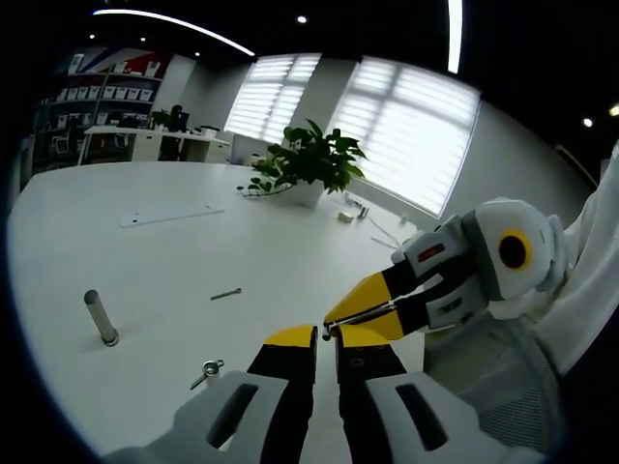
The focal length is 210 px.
1. I'm trying to figure out if the surface at <361, 109> or the surface at <434, 322> is closer to the camera. Which? Tell me briefly.
The surface at <434, 322>, it seems.
2. How far is it from the surface at <417, 212> over to the surface at <441, 253>? Tell me briefly.
About 7.4 feet apart.
3. distance from camera to the surface at <449, 159>? Tell me briefly.
6.3 feet, roughly.
4. How far back from the lens is the surface at <401, 95>? Answer in a sentence.
It's about 6.5 feet away.
5. Which one's further back, the surface at <441, 253> or the surface at <268, 376>? Tell me briefly.
The surface at <441, 253>.
